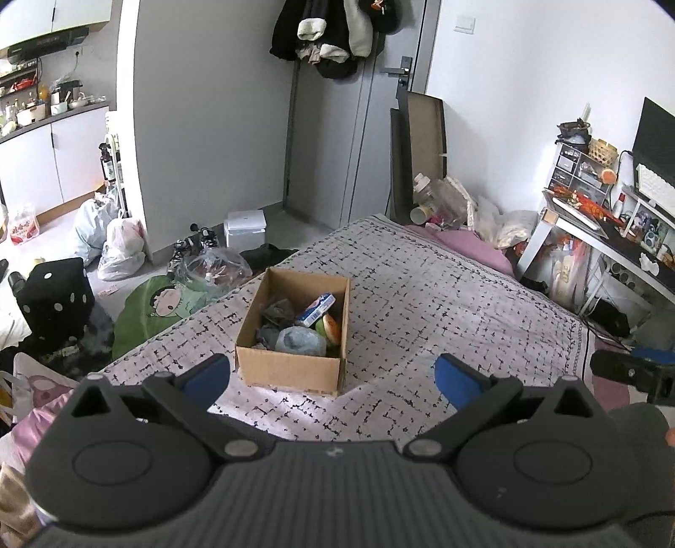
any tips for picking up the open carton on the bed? hold it by opposite sides and keep it level so the stuff inside doesn't spill out.
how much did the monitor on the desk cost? can't tell what it cost just from the photo.
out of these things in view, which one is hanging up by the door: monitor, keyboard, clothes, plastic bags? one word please clothes
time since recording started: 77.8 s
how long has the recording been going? it's been going for 77.8 seconds.
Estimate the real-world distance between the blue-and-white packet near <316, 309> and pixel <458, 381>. 41.6 cm.
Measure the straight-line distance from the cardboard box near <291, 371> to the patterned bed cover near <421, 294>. 37.5 cm.
